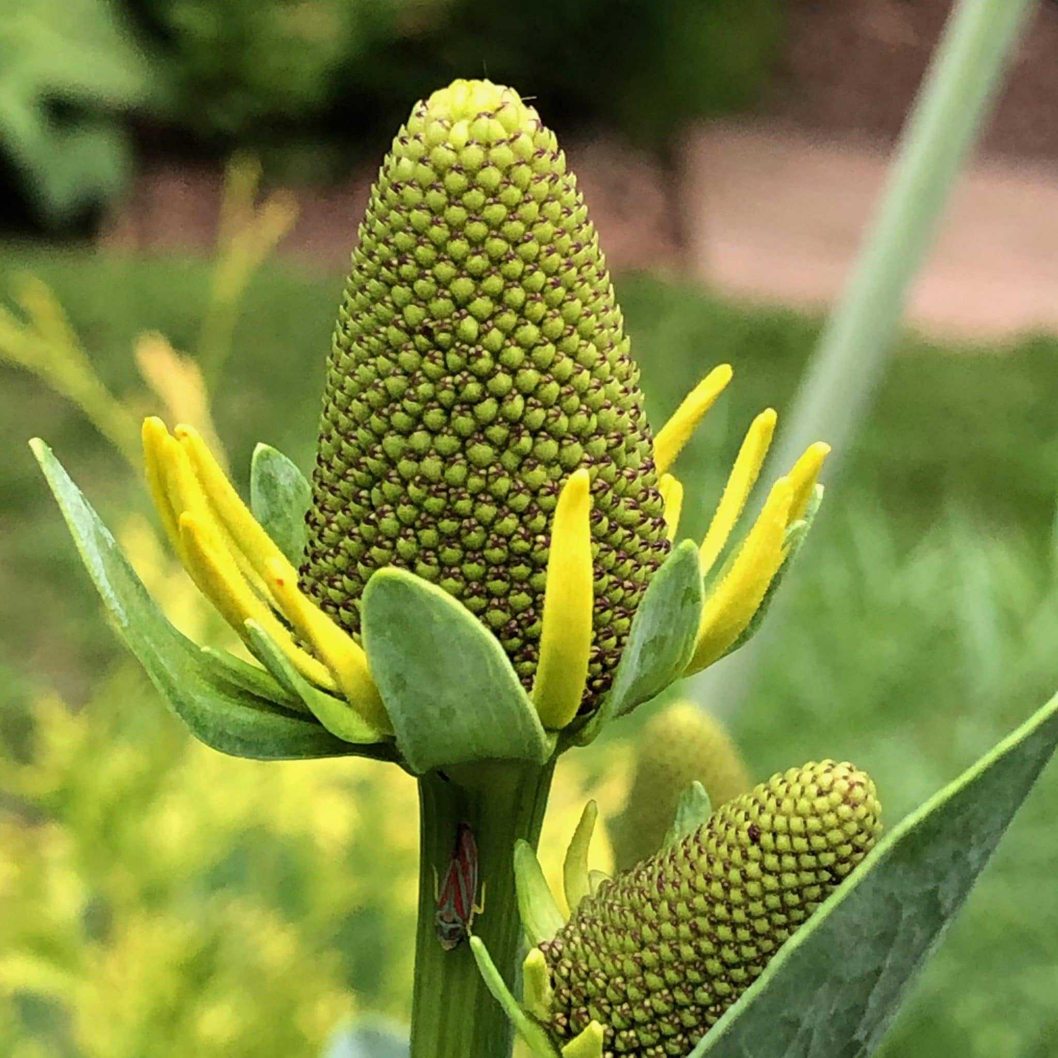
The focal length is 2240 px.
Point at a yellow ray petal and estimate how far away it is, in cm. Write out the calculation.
Pixel: (566, 607)
Edge pixels: (556, 728), (579, 470)
Size in pixels = √((579 - 556)² + (728 - 470)²) = 259 px
Real size ≈ 1.3 cm
Distance from the camera = focal length · real size / size in pixels = 2240 · 1.3 / 259 = 11.2 cm
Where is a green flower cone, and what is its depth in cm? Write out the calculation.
Pixel: (479, 386)
Edge pixels: (463, 81), (526, 687)
Size in pixels = √((526 - 463)² + (687 - 81)²) = 609 px
Real size ≈ 3.3 cm
Distance from the camera = focal length · real size / size in pixels = 2240 · 3.3 / 609 = 12.1 cm
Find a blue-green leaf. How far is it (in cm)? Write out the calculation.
Pixel: (179, 655)
Edge pixels: (30, 442), (280, 757)
Size in pixels = √((280 - 30)² + (757 - 442)²) = 402 px
Real size ≈ 2.2 cm
Distance from the camera = focal length · real size / size in pixels = 2240 · 2.2 / 402 = 12.3 cm
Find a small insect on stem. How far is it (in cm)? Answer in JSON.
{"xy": [458, 892], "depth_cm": 12.6}
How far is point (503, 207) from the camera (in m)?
0.12
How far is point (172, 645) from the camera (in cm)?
12.4
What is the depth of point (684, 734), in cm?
15.7
